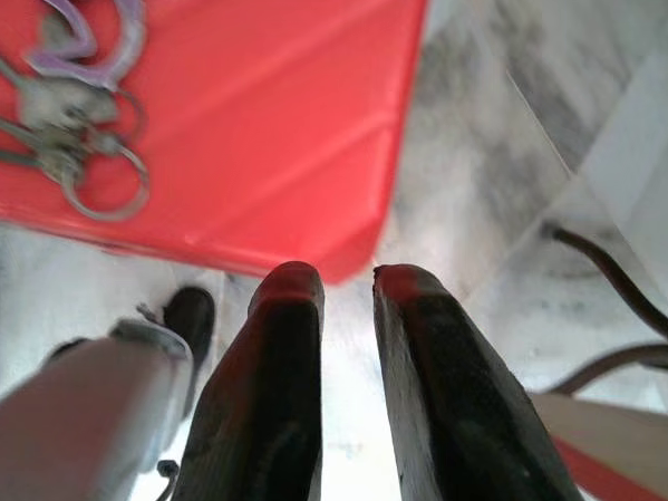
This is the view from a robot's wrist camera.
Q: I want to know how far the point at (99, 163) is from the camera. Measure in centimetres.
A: 20.1
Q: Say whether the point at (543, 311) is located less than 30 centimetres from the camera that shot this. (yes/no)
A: no
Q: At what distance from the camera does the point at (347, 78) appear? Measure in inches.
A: 8.8
